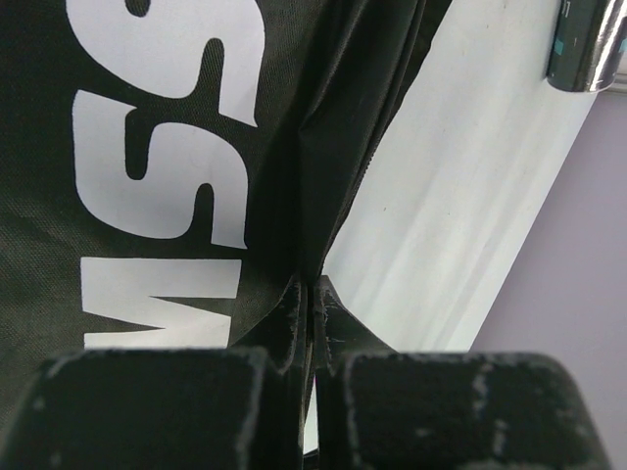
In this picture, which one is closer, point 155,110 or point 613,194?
point 155,110

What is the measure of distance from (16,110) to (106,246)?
0.053 meters

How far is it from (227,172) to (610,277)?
0.824 meters

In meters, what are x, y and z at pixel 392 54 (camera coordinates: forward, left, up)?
(0.171, -0.034, 0.083)

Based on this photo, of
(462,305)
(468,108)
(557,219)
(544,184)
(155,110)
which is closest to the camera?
(155,110)

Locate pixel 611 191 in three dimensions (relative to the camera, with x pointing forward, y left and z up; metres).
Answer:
(0.746, -0.581, 0.092)

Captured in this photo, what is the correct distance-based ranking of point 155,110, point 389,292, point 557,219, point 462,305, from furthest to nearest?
point 557,219
point 462,305
point 389,292
point 155,110

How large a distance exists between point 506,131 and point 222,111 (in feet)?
1.268

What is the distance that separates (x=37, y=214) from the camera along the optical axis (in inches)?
4.88

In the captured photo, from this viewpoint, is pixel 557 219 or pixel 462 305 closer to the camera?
pixel 462 305

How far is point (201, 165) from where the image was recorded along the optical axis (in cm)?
15.5

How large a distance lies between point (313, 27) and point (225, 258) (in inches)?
4.26

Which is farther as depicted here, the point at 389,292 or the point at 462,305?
the point at 462,305

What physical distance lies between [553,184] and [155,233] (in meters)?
0.868

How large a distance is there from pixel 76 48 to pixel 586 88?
0.493 meters

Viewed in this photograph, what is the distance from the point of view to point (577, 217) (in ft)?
2.518

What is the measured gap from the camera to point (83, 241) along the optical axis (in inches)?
5.40

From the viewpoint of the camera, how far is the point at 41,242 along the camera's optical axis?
0.420 feet

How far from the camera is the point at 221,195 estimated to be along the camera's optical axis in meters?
0.166

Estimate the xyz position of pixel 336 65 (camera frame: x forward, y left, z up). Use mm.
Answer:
(167, -9, 76)

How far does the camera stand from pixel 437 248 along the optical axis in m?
0.417

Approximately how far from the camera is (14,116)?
10.9cm

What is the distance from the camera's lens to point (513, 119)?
43.4 centimetres
